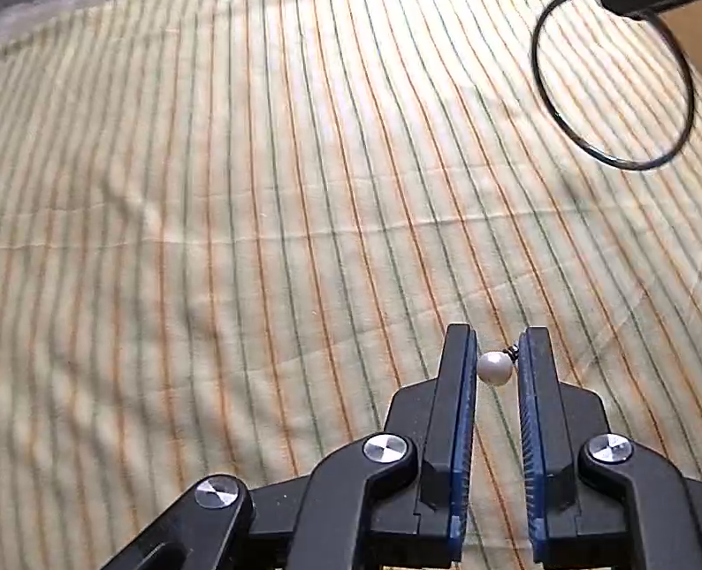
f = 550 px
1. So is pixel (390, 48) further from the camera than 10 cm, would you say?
Yes
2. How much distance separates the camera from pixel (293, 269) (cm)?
Approximately 19.0 cm
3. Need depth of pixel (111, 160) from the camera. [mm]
Approximately 218 mm
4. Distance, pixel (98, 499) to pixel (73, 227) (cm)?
Approximately 10.5 cm
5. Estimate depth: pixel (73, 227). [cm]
Approximately 20.1 cm
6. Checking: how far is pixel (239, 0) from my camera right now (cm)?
Approximately 27.3 cm
